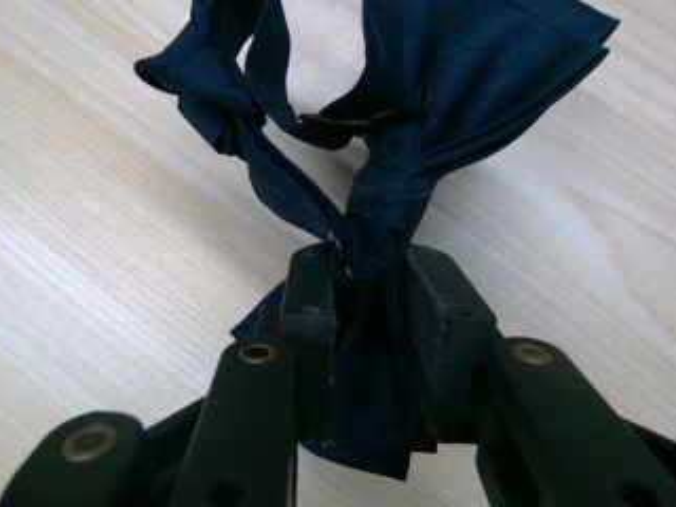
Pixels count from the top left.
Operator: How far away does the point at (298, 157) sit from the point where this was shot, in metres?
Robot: 0.151
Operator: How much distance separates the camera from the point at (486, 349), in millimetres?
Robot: 74
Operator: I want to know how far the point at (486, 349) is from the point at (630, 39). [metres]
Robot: 0.140
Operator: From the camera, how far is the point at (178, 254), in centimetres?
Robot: 14.7
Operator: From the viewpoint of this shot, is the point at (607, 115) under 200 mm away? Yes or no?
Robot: Yes.
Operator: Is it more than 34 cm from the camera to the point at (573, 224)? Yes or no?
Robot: No.
